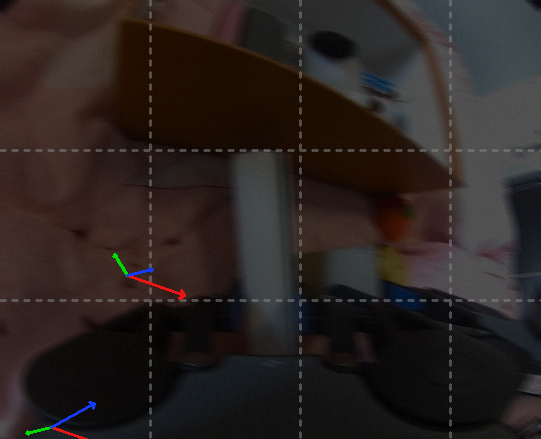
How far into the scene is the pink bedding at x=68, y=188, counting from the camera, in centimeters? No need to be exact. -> ~10 centimetres
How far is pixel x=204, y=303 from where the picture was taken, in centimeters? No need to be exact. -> ~10 centimetres
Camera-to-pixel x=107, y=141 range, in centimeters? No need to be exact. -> ~13 centimetres
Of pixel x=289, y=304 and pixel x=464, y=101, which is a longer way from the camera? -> pixel x=464, y=101
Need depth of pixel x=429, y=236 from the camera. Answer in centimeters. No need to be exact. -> ~29 centimetres
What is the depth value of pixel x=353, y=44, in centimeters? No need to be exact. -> ~16 centimetres
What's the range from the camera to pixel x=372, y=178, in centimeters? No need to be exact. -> ~22 centimetres
